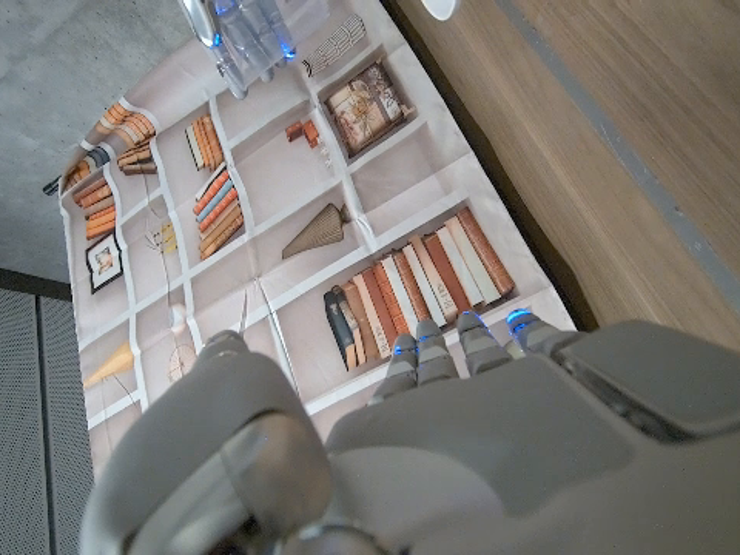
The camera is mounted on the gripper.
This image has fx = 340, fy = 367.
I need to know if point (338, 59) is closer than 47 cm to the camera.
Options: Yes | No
No
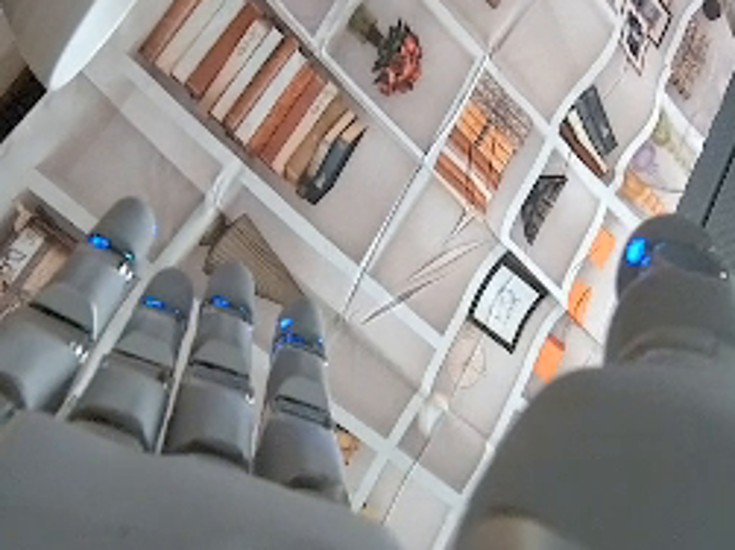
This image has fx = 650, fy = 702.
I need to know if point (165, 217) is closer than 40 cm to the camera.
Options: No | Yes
No
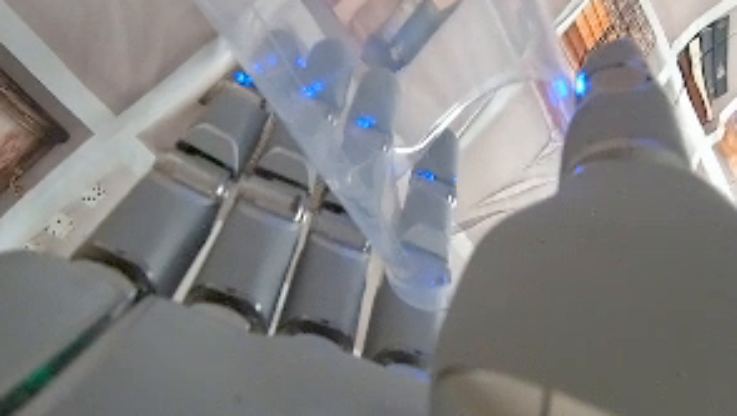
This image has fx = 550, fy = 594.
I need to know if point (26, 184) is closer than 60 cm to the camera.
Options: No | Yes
Yes
